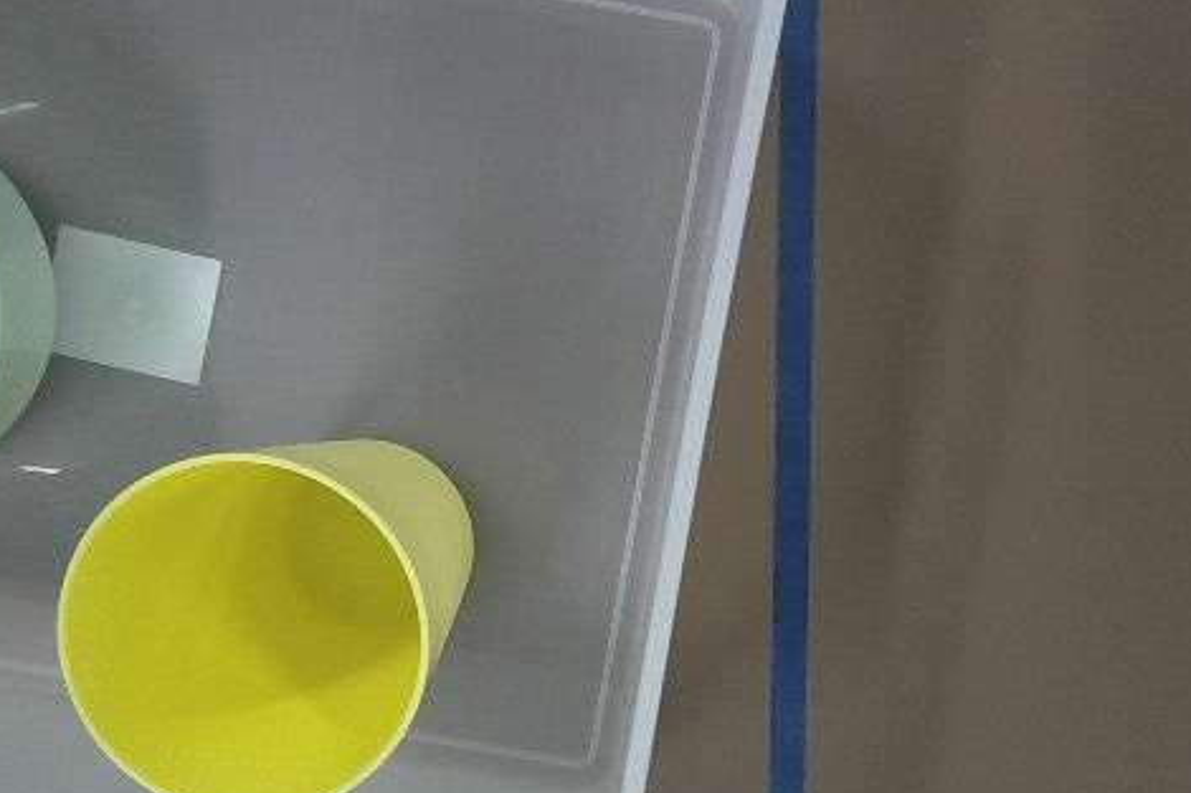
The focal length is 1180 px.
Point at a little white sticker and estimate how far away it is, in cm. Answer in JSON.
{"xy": [138, 302], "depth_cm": 32.0}
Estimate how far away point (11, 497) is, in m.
0.33
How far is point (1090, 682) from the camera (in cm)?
32.5
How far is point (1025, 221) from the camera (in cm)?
31.6
